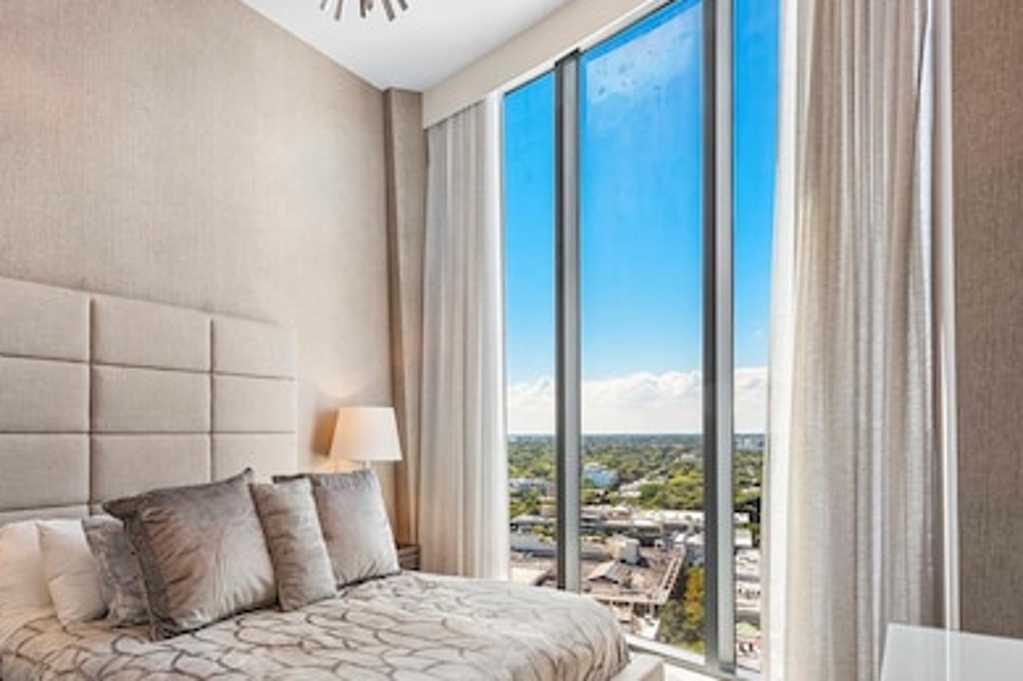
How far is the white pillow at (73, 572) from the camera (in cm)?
235.5
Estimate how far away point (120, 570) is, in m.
2.279
